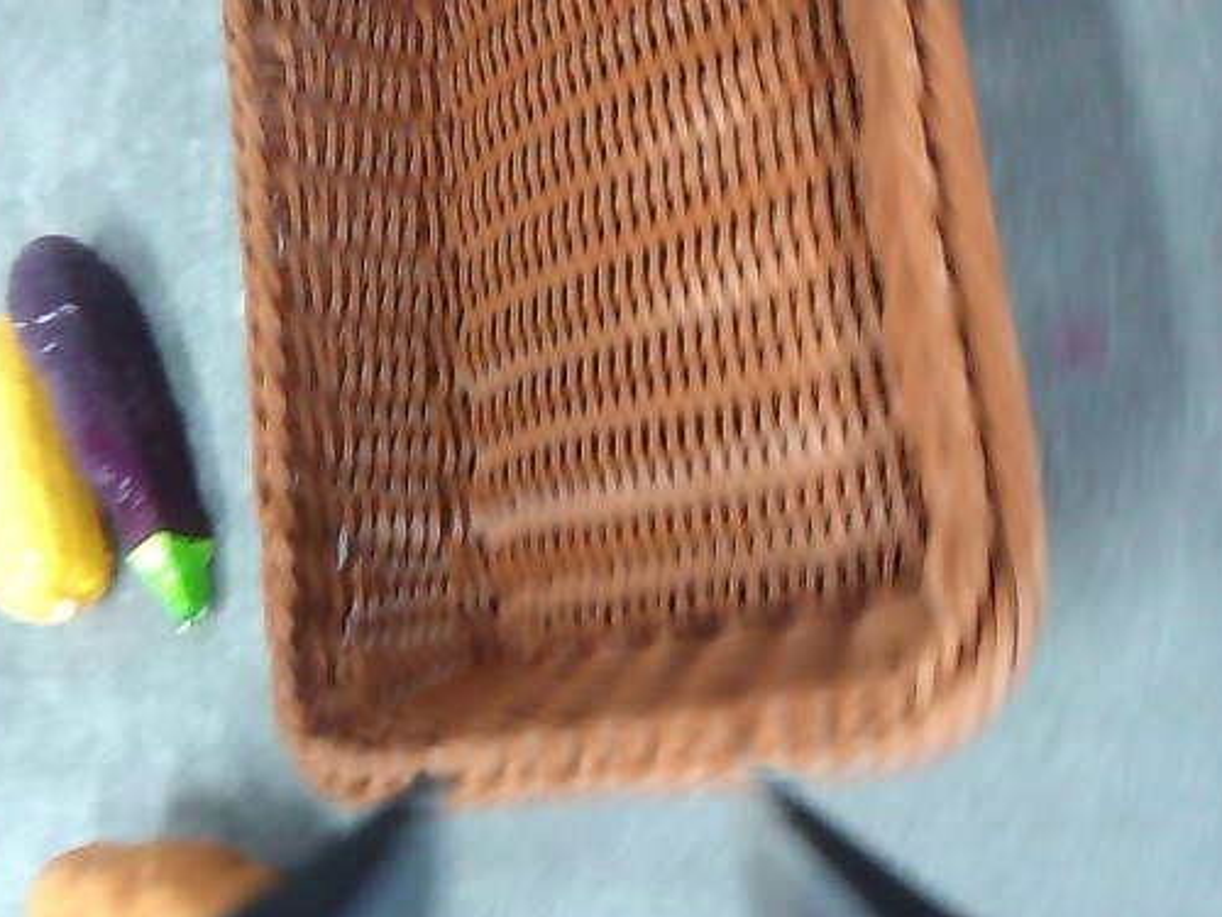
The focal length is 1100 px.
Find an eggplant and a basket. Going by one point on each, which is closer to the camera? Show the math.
Eggplant: at (84, 331), depth ~ 39.5 cm
Basket: at (648, 453), depth ~ 28.4 cm
Compare the depths: 28.4 < 39.5
Closer to the camera: basket
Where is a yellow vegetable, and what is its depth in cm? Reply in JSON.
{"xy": [40, 544], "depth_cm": 40.5}
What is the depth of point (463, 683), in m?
0.287
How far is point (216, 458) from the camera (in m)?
0.398
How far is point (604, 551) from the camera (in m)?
0.291
